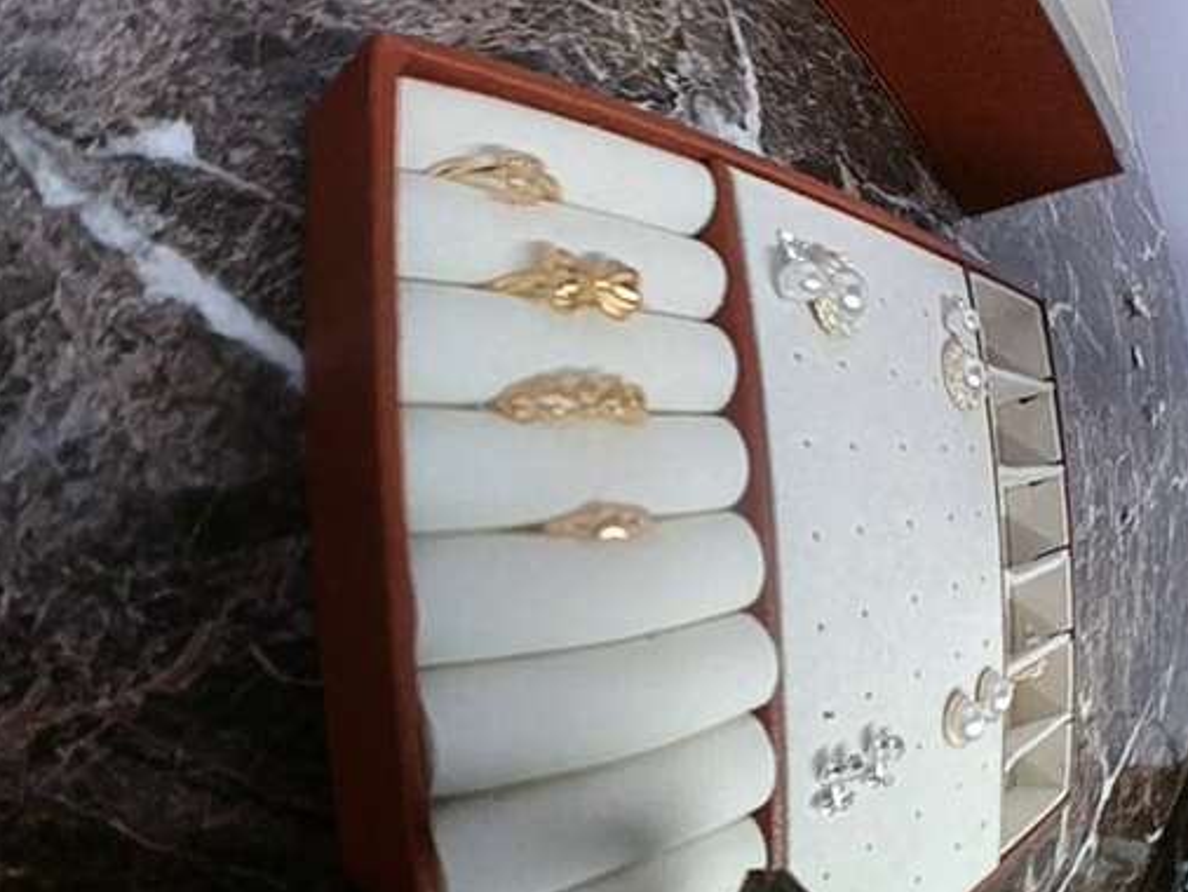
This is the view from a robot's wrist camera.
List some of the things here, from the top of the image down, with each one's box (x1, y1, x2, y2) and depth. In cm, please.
1. gold ring: [425, 148, 563, 211], 9.6 cm
2. silver earring: [775, 230, 869, 338], 12.9 cm
3. gold ring: [481, 246, 643, 322], 9.8 cm
4. silver earring: [941, 296, 988, 413], 15.9 cm
5. gold ring: [491, 371, 648, 425], 9.7 cm
6. gold ring: [540, 502, 653, 542], 9.8 cm
7. silver earring: [862, 728, 906, 789], 12.9 cm
8. silver earring: [815, 751, 869, 817], 12.0 cm

